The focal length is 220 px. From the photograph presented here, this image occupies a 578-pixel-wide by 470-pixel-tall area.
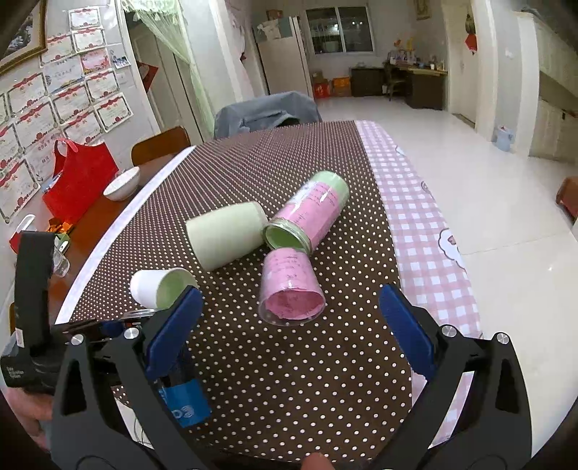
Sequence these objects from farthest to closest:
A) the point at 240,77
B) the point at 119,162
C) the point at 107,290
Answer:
the point at 240,77
the point at 119,162
the point at 107,290

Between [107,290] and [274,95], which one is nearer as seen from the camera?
[107,290]

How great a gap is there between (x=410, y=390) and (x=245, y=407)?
163mm

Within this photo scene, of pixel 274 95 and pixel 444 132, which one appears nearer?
pixel 274 95

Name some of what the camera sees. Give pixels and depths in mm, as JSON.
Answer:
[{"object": "pink checked strip", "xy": [415, 217], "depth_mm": 311}]

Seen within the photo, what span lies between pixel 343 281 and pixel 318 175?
15.6 cm

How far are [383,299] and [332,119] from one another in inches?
127.96

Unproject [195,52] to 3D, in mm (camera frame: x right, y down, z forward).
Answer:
(-995, -1811, 1692)

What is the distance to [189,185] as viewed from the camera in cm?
54.6

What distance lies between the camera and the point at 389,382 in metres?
0.156

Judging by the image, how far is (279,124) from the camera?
0.916m

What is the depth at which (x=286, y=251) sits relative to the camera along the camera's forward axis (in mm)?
243

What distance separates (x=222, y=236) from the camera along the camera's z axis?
10.86 inches

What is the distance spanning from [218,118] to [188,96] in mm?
1524

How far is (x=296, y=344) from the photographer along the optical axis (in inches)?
8.40

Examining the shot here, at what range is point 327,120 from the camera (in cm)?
291.5

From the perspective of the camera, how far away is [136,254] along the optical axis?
1.237 ft

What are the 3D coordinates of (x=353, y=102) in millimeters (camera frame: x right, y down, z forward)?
(1157, -2206, 3537)
